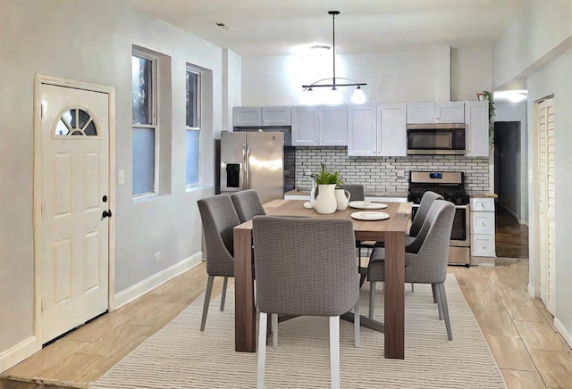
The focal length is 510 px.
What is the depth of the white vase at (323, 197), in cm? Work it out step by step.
Edges: (325, 184), (325, 214)
Physical size ≈ 23.1 cm
Apparent size = 214 - 184 = 30 px
Distance = focal length · physical size / apparent size = 510 · 23.1 / 30 = 392.7 cm
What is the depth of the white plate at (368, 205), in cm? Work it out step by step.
Edges: (348, 205), (387, 205)
Physical size ≈ 33.1 cm
Apparent size = 387 - 348 = 39 px
Distance = focal length · physical size / apparent size = 510 · 33.1 / 39 = 432.8 cm
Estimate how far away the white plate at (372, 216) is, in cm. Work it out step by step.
Edges: (350, 216), (389, 216)
Physical size ≈ 28.5 cm
Apparent size = 389 - 350 = 39 px
Distance = focal length · physical size / apparent size = 510 · 28.5 / 39 = 372.7 cm
